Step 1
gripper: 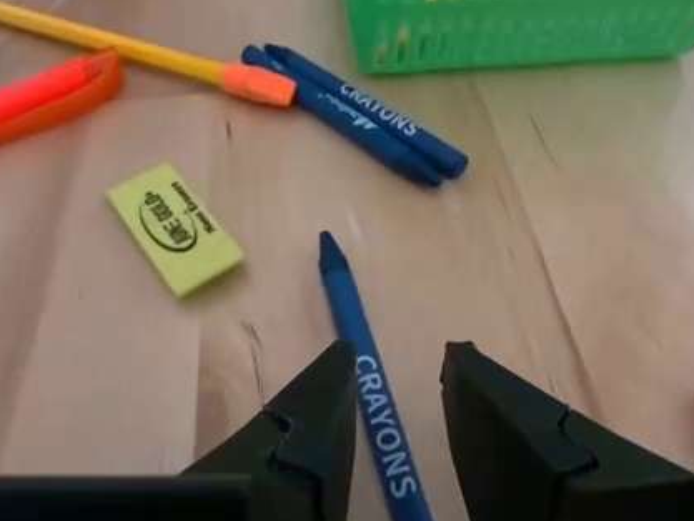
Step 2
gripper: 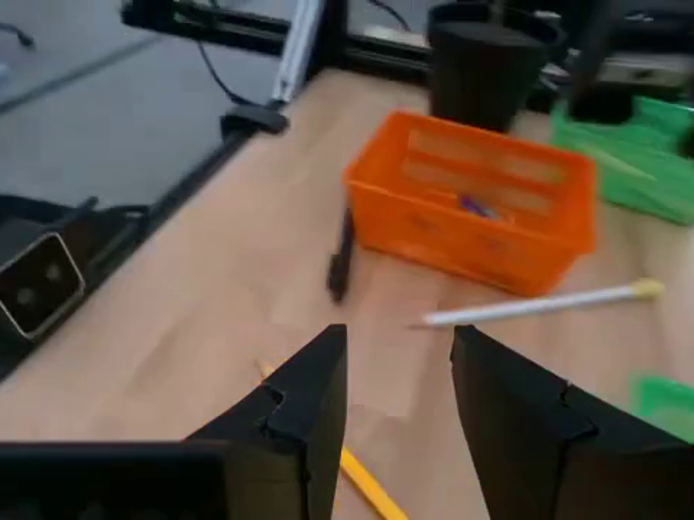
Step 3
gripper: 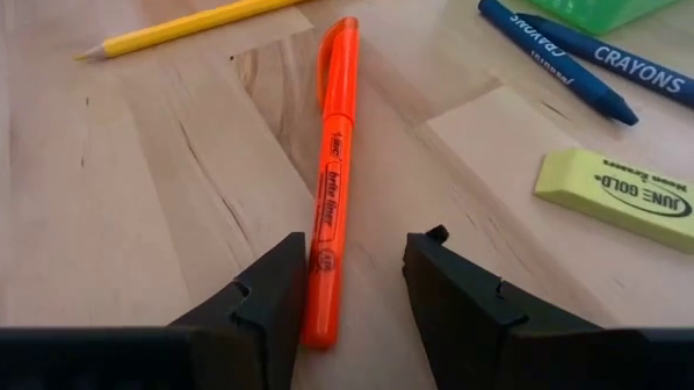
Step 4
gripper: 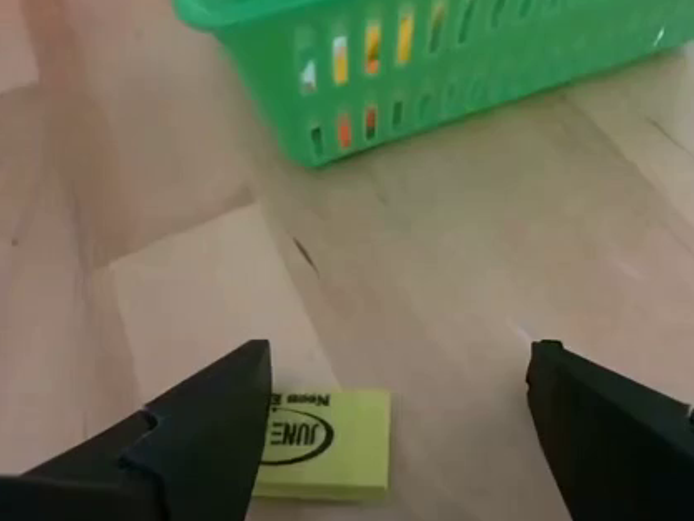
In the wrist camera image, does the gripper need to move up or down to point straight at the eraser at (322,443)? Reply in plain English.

Down from the camera's view.

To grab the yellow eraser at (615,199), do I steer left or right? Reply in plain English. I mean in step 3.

I'd say right.

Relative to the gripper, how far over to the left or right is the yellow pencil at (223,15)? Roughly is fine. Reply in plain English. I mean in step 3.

About 6 cm left.

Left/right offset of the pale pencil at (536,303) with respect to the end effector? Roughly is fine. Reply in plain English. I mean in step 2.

Approximately 10 cm right.

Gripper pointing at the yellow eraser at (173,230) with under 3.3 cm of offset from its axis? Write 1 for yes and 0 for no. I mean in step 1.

0

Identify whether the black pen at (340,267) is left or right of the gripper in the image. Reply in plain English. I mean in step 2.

Easy: left.

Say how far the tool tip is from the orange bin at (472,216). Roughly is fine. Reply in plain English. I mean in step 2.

17 cm from the fingertips.

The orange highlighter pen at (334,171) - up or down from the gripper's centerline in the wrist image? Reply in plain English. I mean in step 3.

Looks like up.

